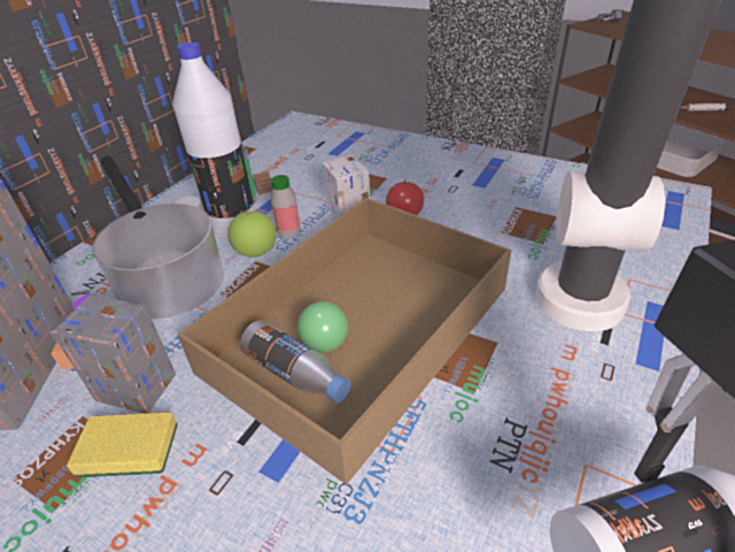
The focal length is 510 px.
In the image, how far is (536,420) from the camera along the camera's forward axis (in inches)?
23.15

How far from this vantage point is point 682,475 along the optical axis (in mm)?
365

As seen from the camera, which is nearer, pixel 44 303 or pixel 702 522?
pixel 702 522

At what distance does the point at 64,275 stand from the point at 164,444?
0.43 meters

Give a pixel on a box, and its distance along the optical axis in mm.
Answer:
[345,184], 871 mm

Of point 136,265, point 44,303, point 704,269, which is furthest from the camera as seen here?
point 136,265

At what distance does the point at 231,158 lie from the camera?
821 mm

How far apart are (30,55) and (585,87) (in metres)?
1.36

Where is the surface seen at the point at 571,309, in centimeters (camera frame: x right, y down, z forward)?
(27.3, 4.5, 67.7)

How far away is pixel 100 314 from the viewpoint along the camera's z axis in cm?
57.5

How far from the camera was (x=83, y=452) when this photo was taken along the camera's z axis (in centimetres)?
55.4

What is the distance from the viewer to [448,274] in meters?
0.79

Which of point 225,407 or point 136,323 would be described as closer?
point 136,323

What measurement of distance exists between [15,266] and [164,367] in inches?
8.59

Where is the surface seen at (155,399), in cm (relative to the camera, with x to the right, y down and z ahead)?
(-26.4, 15.4, 63.0)

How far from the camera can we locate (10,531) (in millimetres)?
517

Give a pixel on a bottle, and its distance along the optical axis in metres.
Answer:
(293, 361), 0.607 metres

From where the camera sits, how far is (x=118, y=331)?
55.2 cm

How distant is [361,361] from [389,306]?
4.38 inches
